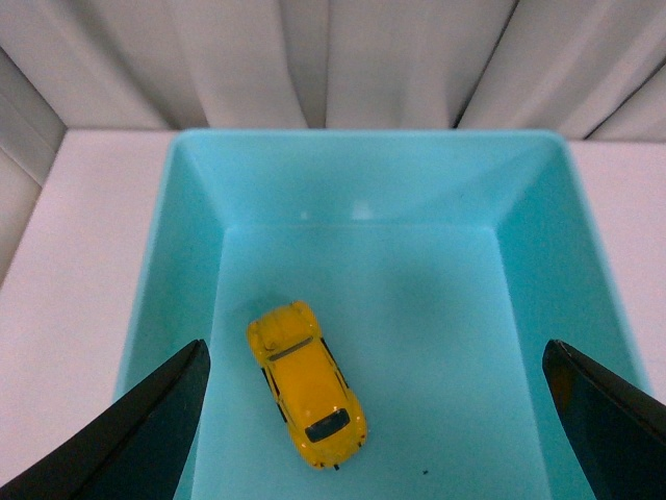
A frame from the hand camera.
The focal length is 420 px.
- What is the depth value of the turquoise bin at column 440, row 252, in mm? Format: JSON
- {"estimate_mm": 338}
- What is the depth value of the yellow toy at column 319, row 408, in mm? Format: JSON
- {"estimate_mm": 241}
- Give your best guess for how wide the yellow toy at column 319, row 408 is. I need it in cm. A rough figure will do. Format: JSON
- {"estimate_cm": 4}
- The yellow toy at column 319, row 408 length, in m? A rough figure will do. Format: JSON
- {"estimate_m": 0.10}
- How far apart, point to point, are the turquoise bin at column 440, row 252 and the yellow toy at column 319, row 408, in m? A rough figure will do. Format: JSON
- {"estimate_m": 0.16}
